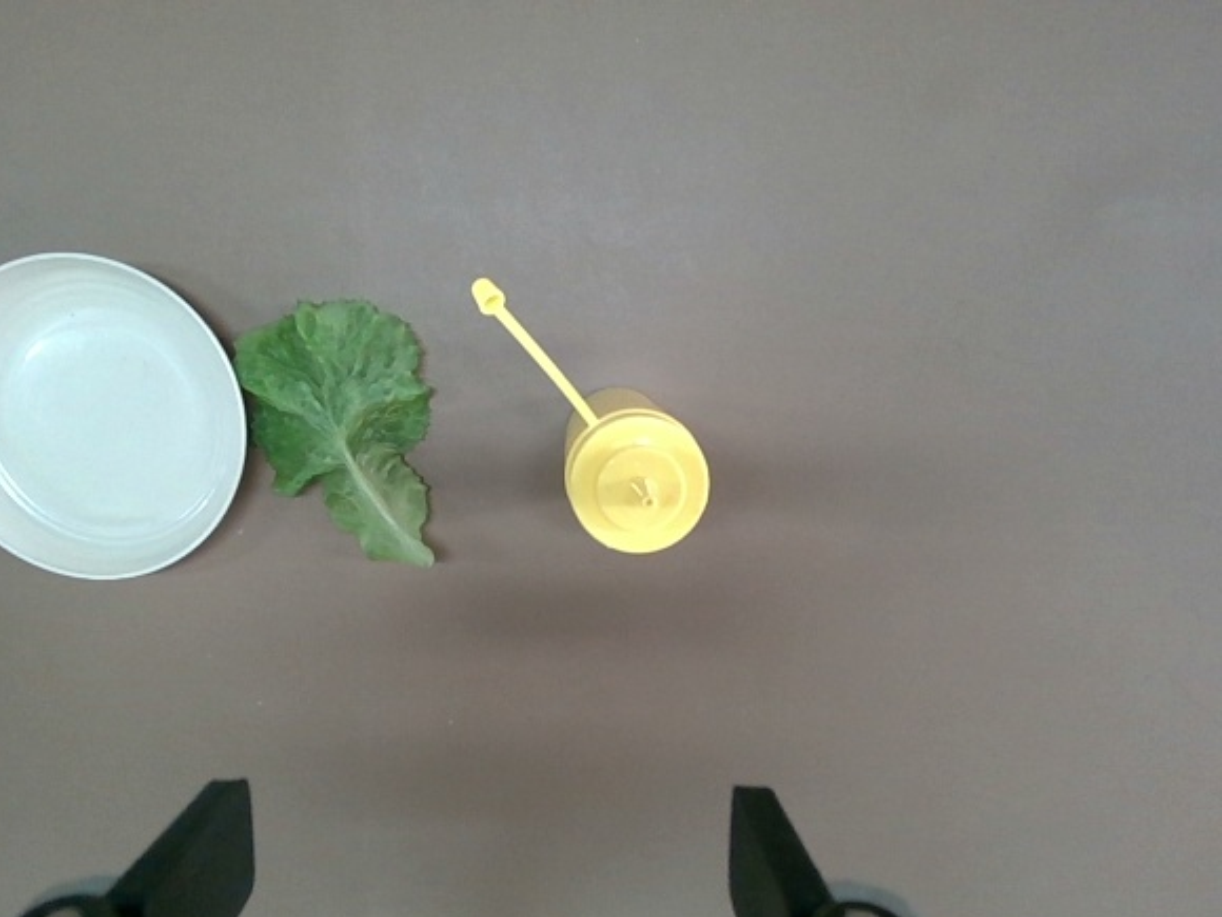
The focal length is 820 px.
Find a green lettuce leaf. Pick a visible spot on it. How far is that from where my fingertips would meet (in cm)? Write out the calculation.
Where the fingertips would meet: at (499, 806), depth ~ 16.4 cm
Green lettuce leaf: at (333, 384), depth ~ 49.7 cm
Ahead = object depth - fingertip depth = 49.7 - 16.4 = 33.3 cm
Right of the fingertips ~ -12.3 cm
Down from the fingertips ~ -13.6 cm
Total distance = sqrt(ahead**2 + right**2 + down**2) = sqrt(33.3**2 + (-12.3)**2 + (-13.6)**2) = 38.0 cm
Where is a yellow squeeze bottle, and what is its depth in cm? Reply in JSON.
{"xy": [639, 483], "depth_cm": 34.6}
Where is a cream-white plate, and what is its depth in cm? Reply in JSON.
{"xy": [81, 405], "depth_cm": 50.9}
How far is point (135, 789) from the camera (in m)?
0.572
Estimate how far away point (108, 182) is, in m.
0.489
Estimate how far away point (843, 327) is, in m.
0.500
